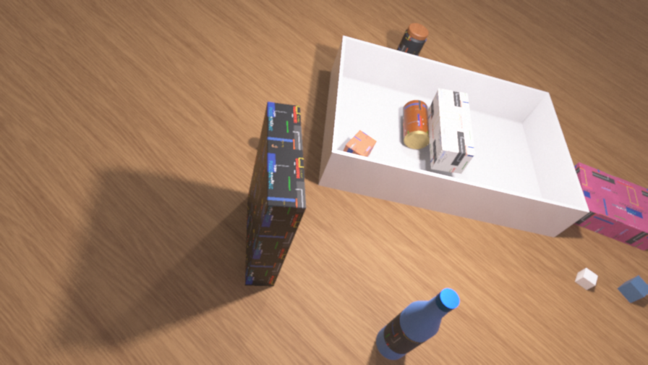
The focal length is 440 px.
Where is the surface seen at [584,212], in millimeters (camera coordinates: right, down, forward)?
(587, 68, 983)

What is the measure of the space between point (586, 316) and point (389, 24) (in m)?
1.010

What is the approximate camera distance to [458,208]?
3.320ft

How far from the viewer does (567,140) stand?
1319 mm

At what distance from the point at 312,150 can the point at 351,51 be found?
1.027ft

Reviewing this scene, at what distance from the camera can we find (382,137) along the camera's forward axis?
112.1cm

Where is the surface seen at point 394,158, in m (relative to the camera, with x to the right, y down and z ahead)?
(0.176, -0.060, 1.088)

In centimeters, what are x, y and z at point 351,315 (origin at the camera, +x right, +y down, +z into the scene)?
(5.3, 25.1, 82.6)

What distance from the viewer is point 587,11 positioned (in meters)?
1.898

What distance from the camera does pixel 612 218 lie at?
107.3cm

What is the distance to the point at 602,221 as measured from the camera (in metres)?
1.086

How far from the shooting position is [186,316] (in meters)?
0.749

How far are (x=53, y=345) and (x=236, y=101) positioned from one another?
2.070 feet

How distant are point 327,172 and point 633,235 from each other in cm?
80.0

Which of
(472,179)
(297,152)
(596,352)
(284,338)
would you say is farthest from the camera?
(472,179)

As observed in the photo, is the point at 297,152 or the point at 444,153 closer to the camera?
the point at 297,152

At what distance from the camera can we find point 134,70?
3.419ft

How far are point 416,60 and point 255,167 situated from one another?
0.600 metres

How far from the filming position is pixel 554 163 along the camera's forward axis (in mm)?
1122

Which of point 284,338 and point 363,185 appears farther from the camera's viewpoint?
point 363,185

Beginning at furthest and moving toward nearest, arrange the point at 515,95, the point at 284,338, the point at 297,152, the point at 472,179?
the point at 515,95, the point at 472,179, the point at 284,338, the point at 297,152

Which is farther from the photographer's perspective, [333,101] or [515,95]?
[515,95]

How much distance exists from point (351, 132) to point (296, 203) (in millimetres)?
536
